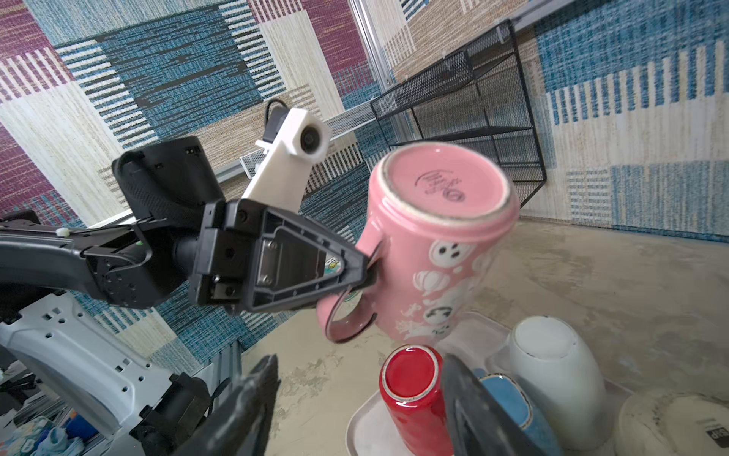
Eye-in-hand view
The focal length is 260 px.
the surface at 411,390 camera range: 28.3 cm
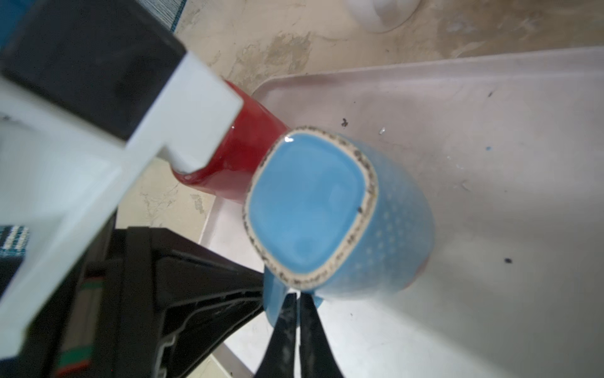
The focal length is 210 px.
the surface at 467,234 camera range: 13.0 cm
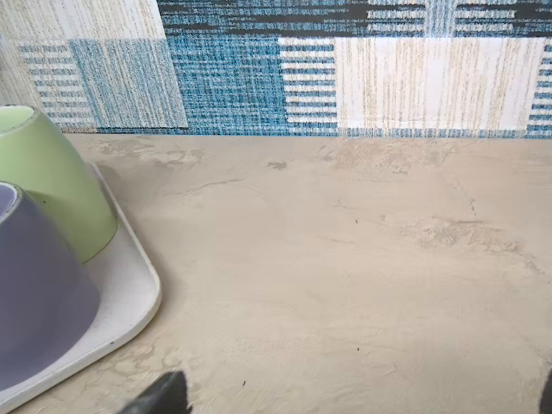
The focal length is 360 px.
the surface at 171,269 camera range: 32.2 cm
